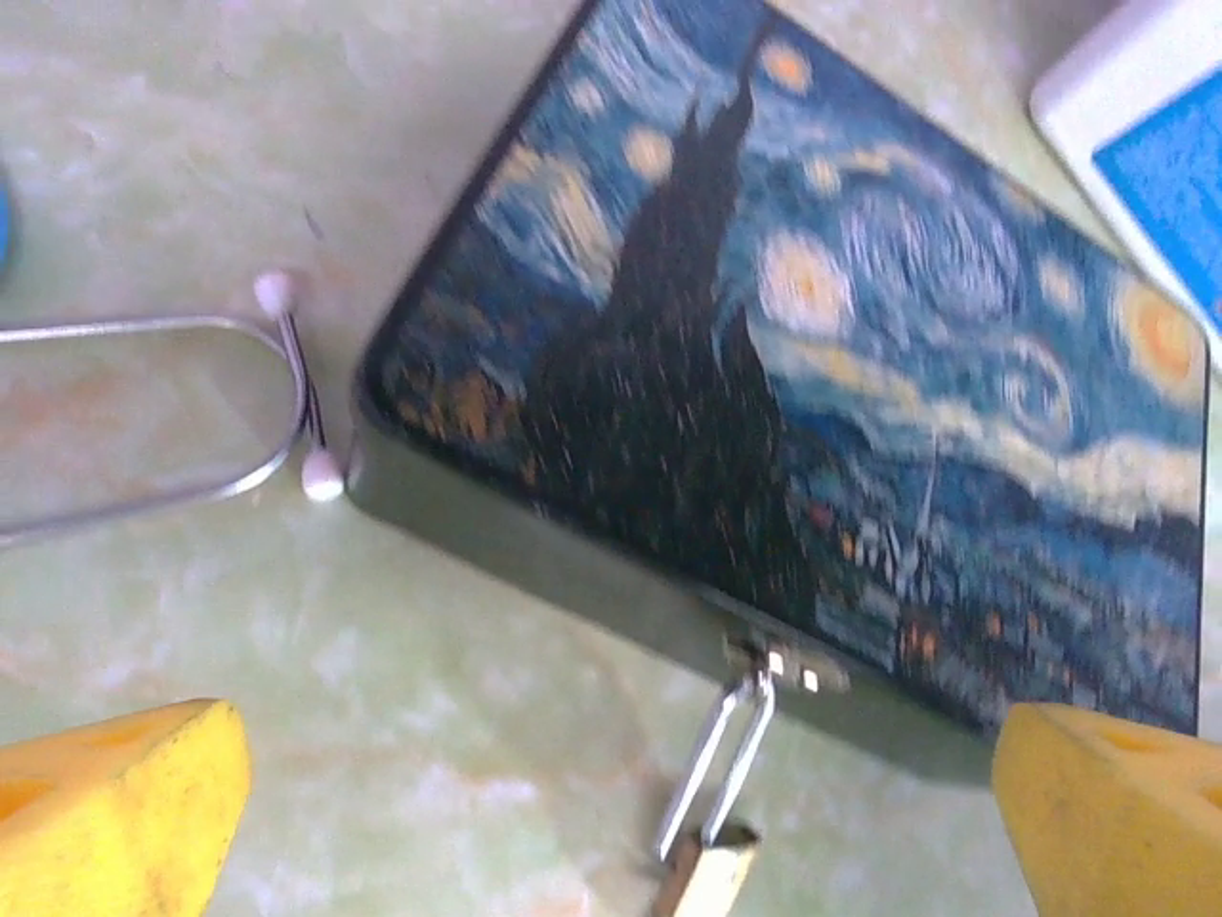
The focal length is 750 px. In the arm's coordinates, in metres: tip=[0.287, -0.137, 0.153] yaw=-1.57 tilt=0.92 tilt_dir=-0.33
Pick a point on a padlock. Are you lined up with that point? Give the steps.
Padlock: at (703, 881)
Spot straight below the gripper: (434, 706)
Gap right in the picture ≈ 0.076 m
Gap up in the picture ≈ -0.046 m
Picture right, in the arm's axes = (cos(yaw), sin(yaw)) = (cos(-1.57), sin(-1.57)) = (0.001, -1.000)
Picture up, in the arm's axes = (-sin(yaw), cos(yaw)) = (1.000, 0.001)
Move = gap right × picture right + gap up × picture up = 0.076 × (0.001, -1.000) + (-0.046) × (1.000, 0.001) = (-0.046, -0.076) m
New position = tip + move = (0.287, -0.137) + (-0.046, -0.076) = (0.241, -0.213) m
Length of the move = √((-0.046)² + (-0.076)²) = 0.089 m
Lined up (within 0.02 m)? 0.089 ≥ 0.02, so no
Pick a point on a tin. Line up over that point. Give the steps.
Tin: at (800, 323)
Spot straight below the gripper: (434, 706)
Gap right in the picture ≈ 0.070 m
Gap up in the picture ≈ 0.095 m
Picture right, in the arm's axes = (cos(yaw), sin(yaw)) = (cos(-1.57), sin(-1.57)) = (0.001, -1.000)
Picture up, in the arm's axes = (-sin(yaw), cos(yaw)) = (1.000, 0.001)
Move = gap right × picture right + gap up × picture up = 0.070 × (0.001, -1.000) + 0.095 × (1.000, 0.001) = (0.095, -0.070) m
New position = tip + move = (0.287, -0.137) + (0.095, -0.070) = (0.382, -0.207) m
Length of the move = √(0.095² + (-0.070)²) = 0.118 m
Lined up to begin with (within 0.02 m)? 0.118 ≥ 0.02, so no
